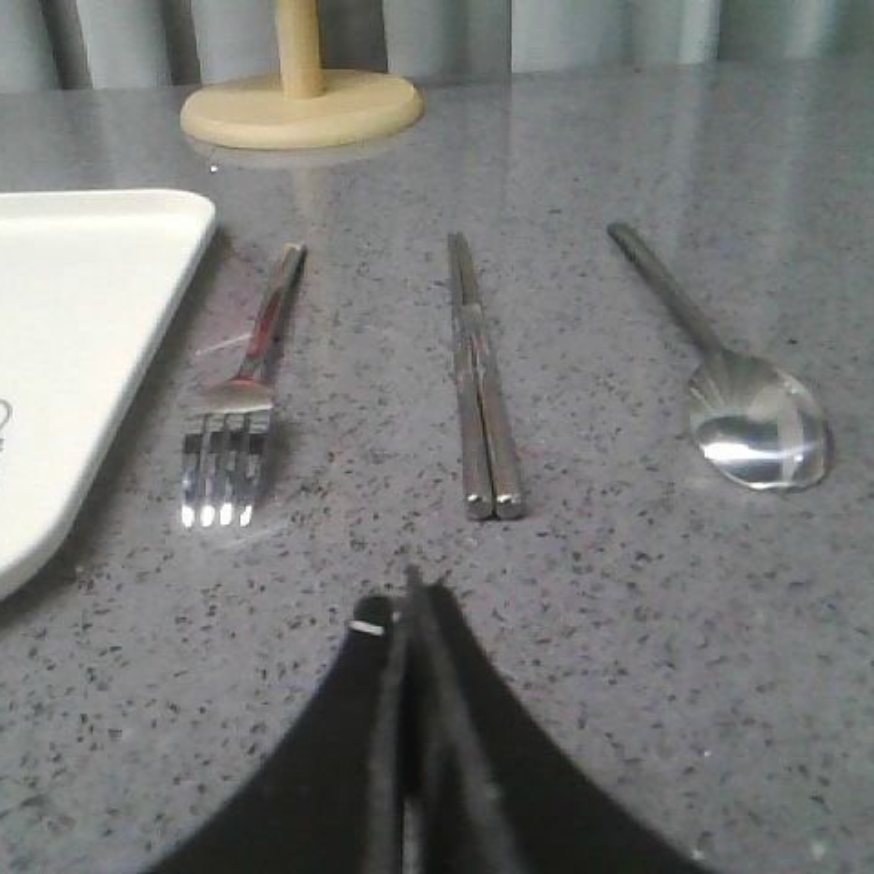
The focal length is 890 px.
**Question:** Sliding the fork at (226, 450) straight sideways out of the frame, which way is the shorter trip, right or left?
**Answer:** left

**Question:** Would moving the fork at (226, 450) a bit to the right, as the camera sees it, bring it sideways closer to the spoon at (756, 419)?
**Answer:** yes

